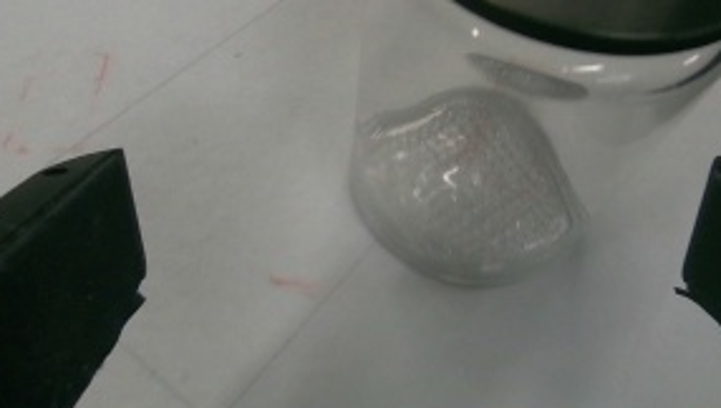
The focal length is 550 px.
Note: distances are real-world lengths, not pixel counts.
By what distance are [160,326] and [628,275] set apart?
137mm

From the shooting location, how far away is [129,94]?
0.186 meters

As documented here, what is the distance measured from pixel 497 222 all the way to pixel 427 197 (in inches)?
0.92

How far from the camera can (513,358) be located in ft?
0.482

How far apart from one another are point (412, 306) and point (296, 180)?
54 millimetres

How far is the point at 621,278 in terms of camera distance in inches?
6.41

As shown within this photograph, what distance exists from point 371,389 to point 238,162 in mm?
82

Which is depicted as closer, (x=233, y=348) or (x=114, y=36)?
(x=233, y=348)

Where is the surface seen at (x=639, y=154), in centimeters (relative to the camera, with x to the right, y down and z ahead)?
(9.8, -1.7, 19.0)

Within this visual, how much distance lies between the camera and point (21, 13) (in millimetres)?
202

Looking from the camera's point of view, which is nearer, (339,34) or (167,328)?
(167,328)

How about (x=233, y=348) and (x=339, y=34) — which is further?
(x=339, y=34)

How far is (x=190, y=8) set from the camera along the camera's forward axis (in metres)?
0.211

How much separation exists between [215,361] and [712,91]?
0.682 feet

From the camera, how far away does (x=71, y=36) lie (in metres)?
0.198

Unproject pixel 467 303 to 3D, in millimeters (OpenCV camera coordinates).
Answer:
(31, 29, 155)

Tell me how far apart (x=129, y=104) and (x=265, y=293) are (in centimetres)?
8.2

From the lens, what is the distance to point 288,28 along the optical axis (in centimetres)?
20.9

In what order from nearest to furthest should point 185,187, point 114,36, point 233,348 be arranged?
1. point 233,348
2. point 185,187
3. point 114,36

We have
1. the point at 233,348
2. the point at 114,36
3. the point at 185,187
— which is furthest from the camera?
the point at 114,36

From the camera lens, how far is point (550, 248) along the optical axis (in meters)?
0.167

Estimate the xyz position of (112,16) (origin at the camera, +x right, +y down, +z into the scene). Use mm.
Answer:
(-91, -69, 206)

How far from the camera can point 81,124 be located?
0.585ft
